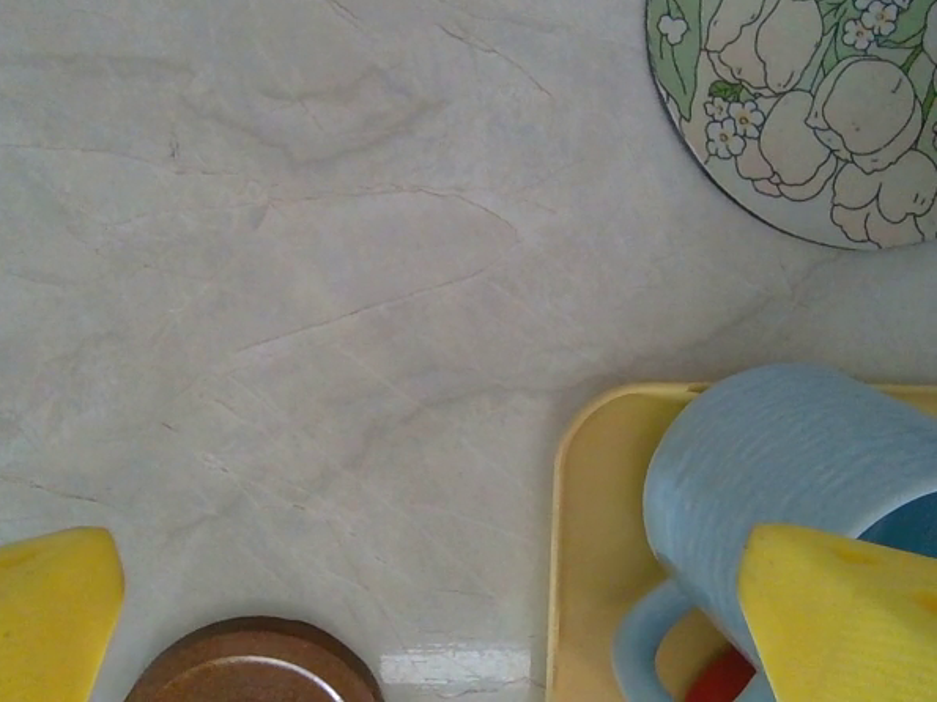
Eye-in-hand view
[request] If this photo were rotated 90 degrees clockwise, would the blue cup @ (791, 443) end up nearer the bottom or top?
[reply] Bottom.
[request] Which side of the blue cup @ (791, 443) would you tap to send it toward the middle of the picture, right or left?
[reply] Right.
